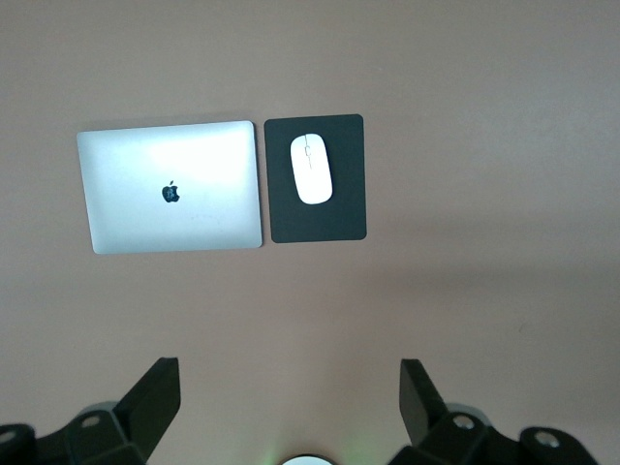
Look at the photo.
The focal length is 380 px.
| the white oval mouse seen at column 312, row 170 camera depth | 607 millimetres. |
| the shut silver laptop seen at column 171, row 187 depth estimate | 635 millimetres. |
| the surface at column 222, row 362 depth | 691 millimetres. |
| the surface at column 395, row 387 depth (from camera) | 687 millimetres. |
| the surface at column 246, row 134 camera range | 614 millimetres. |
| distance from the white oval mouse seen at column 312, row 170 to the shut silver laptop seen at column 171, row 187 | 241 millimetres. |
